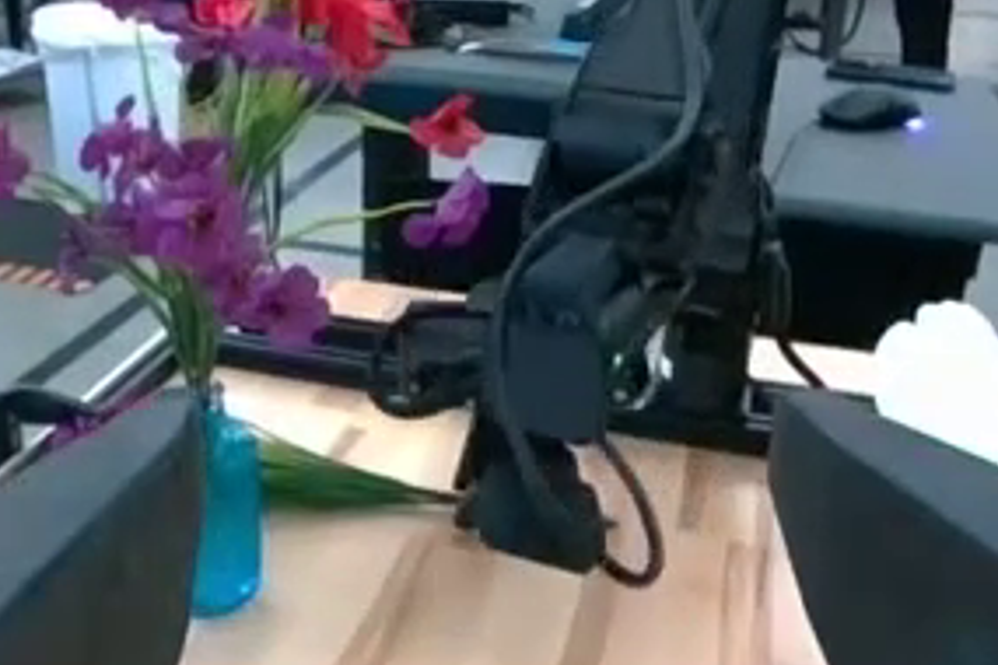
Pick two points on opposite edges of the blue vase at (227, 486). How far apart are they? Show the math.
True size ~ 10.2 cm
Edges: (227, 414), (227, 610)
Size in pixels = 610 - 414 = 196 px
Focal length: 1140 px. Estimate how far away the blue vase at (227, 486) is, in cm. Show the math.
Distance = focal length * true size / size in pixels = 1140 * 10.2 / 196 = 59.3 cm
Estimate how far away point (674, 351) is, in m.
0.734
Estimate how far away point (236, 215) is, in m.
0.414
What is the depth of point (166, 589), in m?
0.092
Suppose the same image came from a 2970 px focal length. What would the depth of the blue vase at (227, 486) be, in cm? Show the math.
Distance = focal length * true size / size in pixels = 2970 * 10.2 / 196 = 154.6 cm
